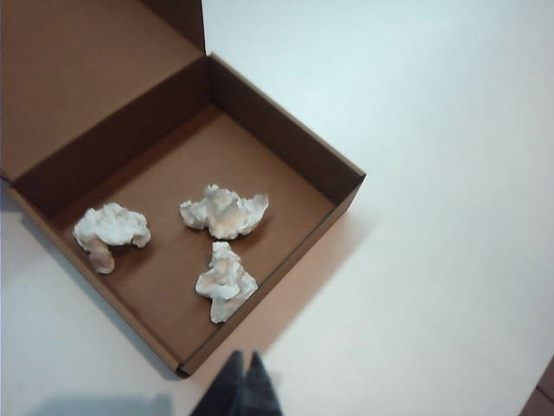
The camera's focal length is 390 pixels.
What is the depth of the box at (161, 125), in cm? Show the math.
Physical size ≈ 20.4 cm
Edge pixels: (47, 235), (226, 64)
Apparent size = √((226 - 47)² + (235 - 64)²) = 248 px
Depth = focal length · physical size / apparent size = 390 · 20.4 / 248 = 32.1 cm
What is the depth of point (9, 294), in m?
0.313
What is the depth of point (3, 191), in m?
0.348
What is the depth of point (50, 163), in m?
0.306
